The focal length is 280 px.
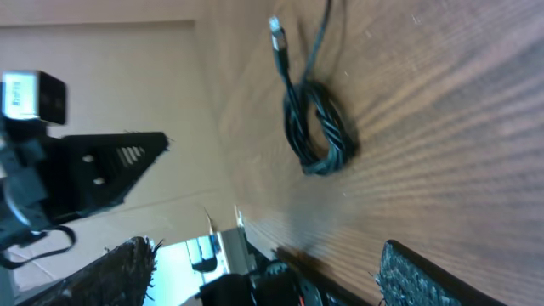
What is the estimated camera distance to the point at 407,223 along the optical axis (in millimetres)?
218

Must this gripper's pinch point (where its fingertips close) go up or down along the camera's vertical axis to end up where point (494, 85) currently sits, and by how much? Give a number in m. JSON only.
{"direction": "up", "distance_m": 0.069}

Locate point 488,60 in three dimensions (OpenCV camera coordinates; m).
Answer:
(0.111, -0.046, 0.140)

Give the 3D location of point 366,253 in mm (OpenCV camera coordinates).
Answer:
(100, 105, 283)

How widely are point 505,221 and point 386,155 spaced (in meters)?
0.089

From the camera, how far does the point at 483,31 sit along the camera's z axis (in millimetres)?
139

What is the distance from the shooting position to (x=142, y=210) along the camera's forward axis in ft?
2.961

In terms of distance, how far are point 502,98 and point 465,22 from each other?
0.147ft

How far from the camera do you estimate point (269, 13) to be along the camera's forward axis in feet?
1.213

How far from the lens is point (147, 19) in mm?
917

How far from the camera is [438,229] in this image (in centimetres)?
19.2

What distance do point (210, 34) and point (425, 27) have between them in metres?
0.709

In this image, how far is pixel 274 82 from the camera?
41.1 cm

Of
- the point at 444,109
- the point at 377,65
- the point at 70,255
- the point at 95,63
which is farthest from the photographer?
the point at 95,63

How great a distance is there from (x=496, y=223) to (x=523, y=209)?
1.7 cm

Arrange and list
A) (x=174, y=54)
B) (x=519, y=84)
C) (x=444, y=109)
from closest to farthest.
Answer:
(x=519, y=84) < (x=444, y=109) < (x=174, y=54)

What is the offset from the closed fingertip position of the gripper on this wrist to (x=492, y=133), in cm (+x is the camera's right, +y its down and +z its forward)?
(11.9, -4.5, 5.1)

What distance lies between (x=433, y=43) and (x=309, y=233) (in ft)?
1.029

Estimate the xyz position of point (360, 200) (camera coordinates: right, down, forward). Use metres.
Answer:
(0.090, 0.048, 0.271)

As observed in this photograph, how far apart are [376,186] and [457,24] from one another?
0.458 feet

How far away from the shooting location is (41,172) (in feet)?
0.666

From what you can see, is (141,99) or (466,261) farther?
(141,99)

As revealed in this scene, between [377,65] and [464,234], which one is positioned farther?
[377,65]

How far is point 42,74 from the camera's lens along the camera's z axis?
0.229m

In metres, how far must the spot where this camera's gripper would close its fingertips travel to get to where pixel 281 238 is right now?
0.483

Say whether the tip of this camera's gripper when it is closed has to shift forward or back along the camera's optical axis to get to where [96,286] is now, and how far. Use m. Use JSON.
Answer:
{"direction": "back", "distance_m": 0.032}

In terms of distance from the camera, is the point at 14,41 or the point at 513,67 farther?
the point at 14,41
